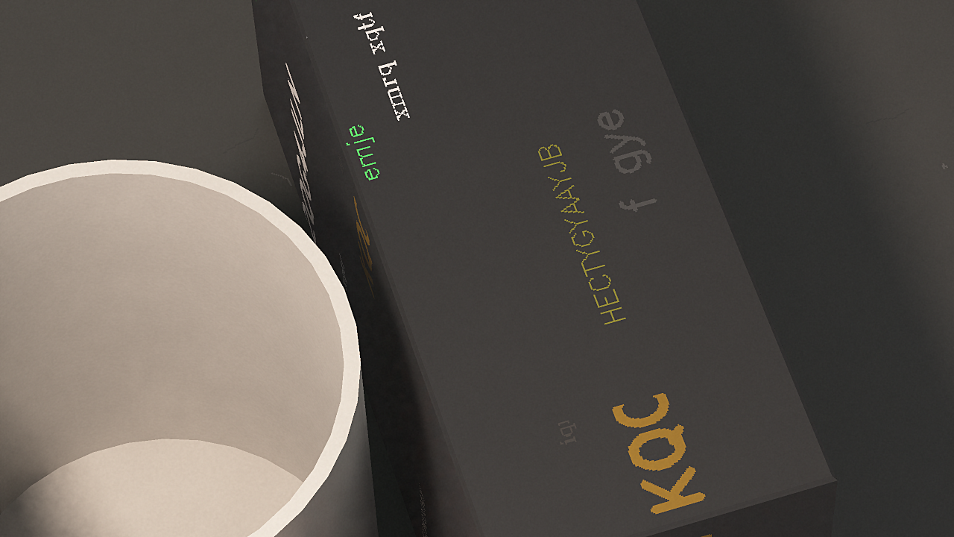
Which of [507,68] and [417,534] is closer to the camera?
[507,68]

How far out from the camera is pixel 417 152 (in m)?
0.734

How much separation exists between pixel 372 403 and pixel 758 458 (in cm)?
13.4

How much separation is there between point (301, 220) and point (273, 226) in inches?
4.93

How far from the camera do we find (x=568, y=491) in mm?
696

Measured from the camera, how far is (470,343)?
71.2 cm

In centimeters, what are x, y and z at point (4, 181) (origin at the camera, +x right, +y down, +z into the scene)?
(-10.3, -1.9, 84.7)

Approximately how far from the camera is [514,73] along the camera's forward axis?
2.438ft

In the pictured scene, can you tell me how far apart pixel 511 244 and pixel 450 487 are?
4.7 centimetres

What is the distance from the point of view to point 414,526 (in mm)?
795

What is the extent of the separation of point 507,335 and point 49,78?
7.35 inches

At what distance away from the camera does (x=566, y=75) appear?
29.23 inches

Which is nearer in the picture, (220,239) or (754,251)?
(220,239)

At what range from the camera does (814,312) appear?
2.706 ft

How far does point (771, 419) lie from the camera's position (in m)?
0.702

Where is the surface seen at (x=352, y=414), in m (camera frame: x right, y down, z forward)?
(-0.022, 0.026, 0.693)

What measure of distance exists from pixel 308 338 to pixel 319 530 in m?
0.055

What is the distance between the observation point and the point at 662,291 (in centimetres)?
71.7

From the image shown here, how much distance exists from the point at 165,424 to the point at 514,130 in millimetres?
113

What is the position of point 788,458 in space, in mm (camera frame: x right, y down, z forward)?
(56, 34, 698)
